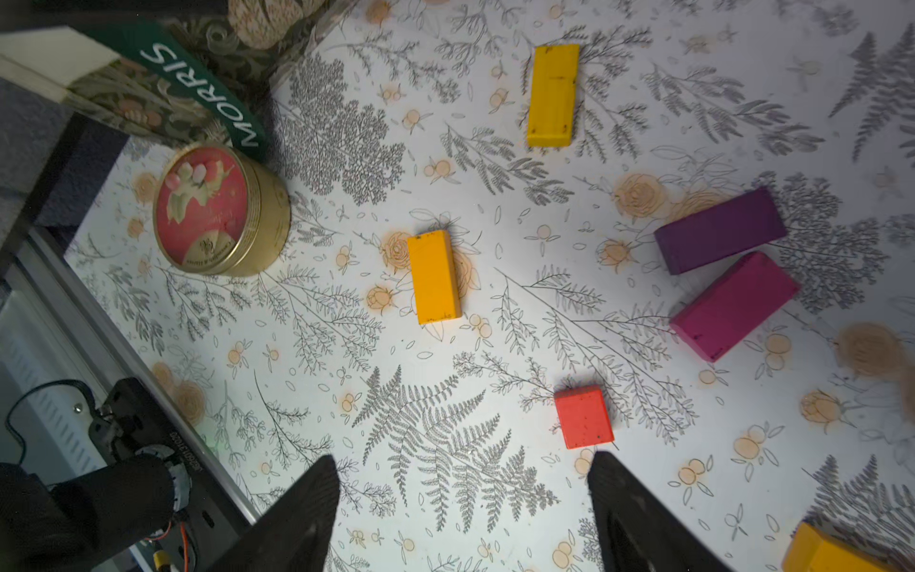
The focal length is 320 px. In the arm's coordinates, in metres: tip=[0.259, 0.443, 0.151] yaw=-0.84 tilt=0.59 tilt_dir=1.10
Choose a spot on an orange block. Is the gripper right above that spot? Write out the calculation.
Orange block: at (579, 403)
Where the gripper would land: (508, 382)
Offset right in the picture ~ 0.046 m
Offset up in the picture ~ -0.007 m
Picture right, in the arm's axes = (cos(yaw), sin(yaw)) = (cos(-0.84), sin(-0.84)) = (0.667, -0.745)
Picture up, in the arm's axes = (-sin(yaw), cos(yaw)) = (0.745, 0.667)
Move = offset right * picture right + offset up * picture up = 0.046 * (0.667, -0.745) + (-0.007) * (0.745, 0.667) = (0.025, -0.039) m
Target = tip + move = (0.259, 0.443) + (0.025, -0.039) = (0.284, 0.404) m
Length of the move = sqrt(0.025**2 + (-0.039)**2) = 0.046 m
Lined up (within 0.02 m)? 0.046 >= 0.02, so no
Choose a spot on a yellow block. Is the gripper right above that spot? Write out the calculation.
Yellow block: at (430, 247)
Where the gripper would land: (508, 382)
Offset right in the picture ~ -0.054 m
Offset up in the picture ~ 0.089 m
Picture right, in the arm's axes = (cos(yaw), sin(yaw)) = (cos(-0.84), sin(-0.84)) = (0.667, -0.745)
Picture up, in the arm's axes = (-sin(yaw), cos(yaw)) = (0.745, 0.667)
Move = offset right * picture right + offset up * picture up = -0.054 * (0.667, -0.745) + 0.089 * (0.745, 0.667) = (0.030, 0.100) m
Target = tip + move = (0.259, 0.443) + (0.030, 0.100) = (0.289, 0.543) m
Length of the move = sqrt(0.030**2 + 0.100**2) = 0.104 m
Lined up (within 0.02 m)? 0.104 >= 0.02, so no
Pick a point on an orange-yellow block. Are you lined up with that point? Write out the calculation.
Orange-yellow block: at (818, 553)
Where the gripper would land: (508, 382)
Offset right in the picture ~ 0.165 m
Offset up in the picture ~ -0.072 m
Picture right, in the arm's axes = (cos(yaw), sin(yaw)) = (cos(-0.84), sin(-0.84)) = (0.667, -0.745)
Picture up, in the arm's axes = (-sin(yaw), cos(yaw)) = (0.745, 0.667)
Move = offset right * picture right + offset up * picture up = 0.165 * (0.667, -0.745) + (-0.072) * (0.745, 0.667) = (0.056, -0.171) m
Target = tip + move = (0.259, 0.443) + (0.056, -0.171) = (0.315, 0.272) m
Length of the move = sqrt(0.056**2 + (-0.171)**2) = 0.180 m
Lined up (within 0.02 m)? 0.180 >= 0.02, so no
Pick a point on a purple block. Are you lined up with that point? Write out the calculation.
Purple block: at (741, 223)
Where the gripper would land: (508, 382)
Offset right in the picture ~ 0.137 m
Offset up in the picture ~ 0.096 m
Picture right, in the arm's axes = (cos(yaw), sin(yaw)) = (cos(-0.84), sin(-0.84)) = (0.667, -0.745)
Picture up, in the arm's axes = (-sin(yaw), cos(yaw)) = (0.745, 0.667)
Move = offset right * picture right + offset up * picture up = 0.137 * (0.667, -0.745) + 0.096 * (0.745, 0.667) = (0.163, -0.038) m
Target = tip + move = (0.259, 0.443) + (0.163, -0.038) = (0.422, 0.405) m
Length of the move = sqrt(0.163**2 + (-0.038)**2) = 0.167 m
Lined up (within 0.02 m)? 0.167 >= 0.02, so no
